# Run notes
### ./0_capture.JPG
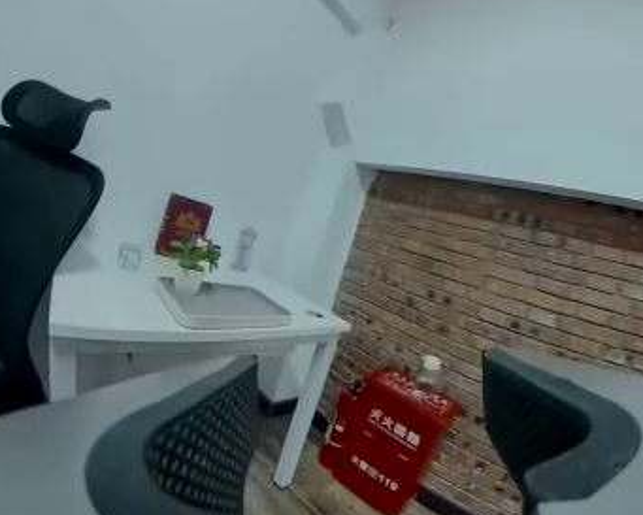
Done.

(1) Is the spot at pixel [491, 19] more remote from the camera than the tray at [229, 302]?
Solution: yes
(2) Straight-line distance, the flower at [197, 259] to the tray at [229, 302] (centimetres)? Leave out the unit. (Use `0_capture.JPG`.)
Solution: 13.9
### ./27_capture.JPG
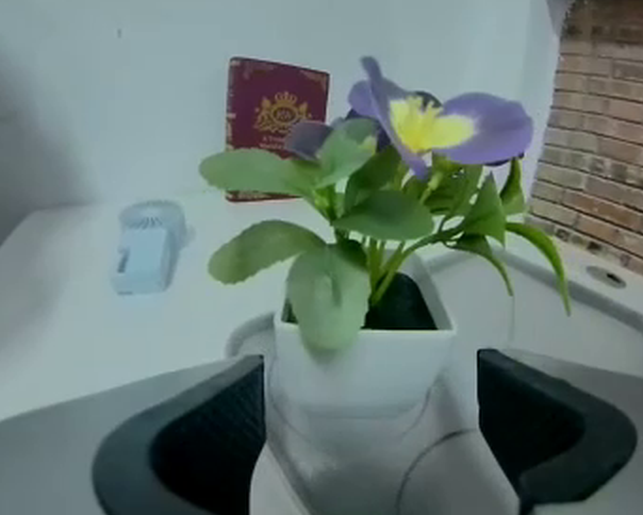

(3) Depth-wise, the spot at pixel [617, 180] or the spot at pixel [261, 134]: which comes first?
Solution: spot at pixel [261, 134]
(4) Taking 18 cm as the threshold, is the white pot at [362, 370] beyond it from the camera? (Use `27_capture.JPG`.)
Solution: no
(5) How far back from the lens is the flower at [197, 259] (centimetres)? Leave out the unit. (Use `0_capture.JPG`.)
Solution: 67.3
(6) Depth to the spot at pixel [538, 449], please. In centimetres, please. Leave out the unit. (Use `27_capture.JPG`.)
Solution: 5.1
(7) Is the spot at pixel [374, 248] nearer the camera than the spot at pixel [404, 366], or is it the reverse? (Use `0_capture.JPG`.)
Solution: spot at pixel [404, 366]
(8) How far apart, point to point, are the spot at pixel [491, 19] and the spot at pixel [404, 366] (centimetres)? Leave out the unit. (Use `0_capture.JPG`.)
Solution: 166.9
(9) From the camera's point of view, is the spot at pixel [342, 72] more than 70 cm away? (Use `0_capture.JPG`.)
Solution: yes
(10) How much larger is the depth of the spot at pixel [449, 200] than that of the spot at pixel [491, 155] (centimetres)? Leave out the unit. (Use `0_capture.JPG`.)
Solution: 23.3
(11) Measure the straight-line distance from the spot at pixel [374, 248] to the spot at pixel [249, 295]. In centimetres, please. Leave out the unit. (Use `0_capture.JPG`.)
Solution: 70.2
